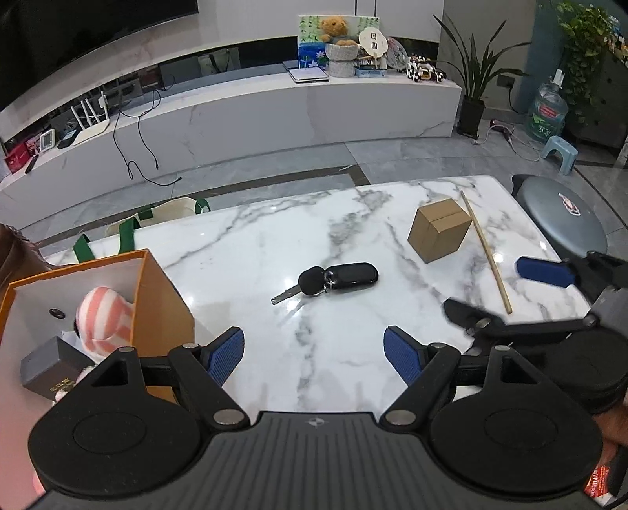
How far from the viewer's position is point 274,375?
0.859ft

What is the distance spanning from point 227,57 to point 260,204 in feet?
3.73

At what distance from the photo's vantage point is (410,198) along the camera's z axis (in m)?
0.42

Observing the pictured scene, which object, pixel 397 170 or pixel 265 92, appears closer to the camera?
pixel 265 92

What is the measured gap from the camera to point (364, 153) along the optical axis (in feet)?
3.99

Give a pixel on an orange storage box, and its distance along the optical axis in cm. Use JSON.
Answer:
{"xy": [156, 302], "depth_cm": 21.0}

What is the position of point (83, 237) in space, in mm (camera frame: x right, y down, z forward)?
(-392, -42, 381)

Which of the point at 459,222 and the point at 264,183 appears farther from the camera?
the point at 264,183

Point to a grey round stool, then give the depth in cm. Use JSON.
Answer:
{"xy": [561, 220], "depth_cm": 39.9}

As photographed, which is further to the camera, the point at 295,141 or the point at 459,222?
the point at 295,141

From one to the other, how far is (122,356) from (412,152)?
4.491 feet

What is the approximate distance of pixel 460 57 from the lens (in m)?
1.20

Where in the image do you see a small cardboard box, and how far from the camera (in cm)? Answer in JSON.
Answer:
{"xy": [439, 229], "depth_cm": 29.7}

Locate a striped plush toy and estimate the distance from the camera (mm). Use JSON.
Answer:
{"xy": [104, 317], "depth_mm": 179}

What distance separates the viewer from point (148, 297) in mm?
198

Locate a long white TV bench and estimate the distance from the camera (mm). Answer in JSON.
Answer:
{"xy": [235, 117], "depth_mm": 1058}

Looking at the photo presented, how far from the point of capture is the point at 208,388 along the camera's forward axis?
0.07 meters

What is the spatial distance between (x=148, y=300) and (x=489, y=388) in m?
0.22

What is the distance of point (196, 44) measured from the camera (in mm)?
951

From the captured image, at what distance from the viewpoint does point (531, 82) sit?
1.33 metres

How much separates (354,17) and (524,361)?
4.810 ft

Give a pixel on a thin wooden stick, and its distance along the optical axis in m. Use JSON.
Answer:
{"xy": [487, 252], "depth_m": 0.345}

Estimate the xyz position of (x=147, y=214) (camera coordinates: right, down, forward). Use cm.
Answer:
(-34.6, -9.9, 52.8)
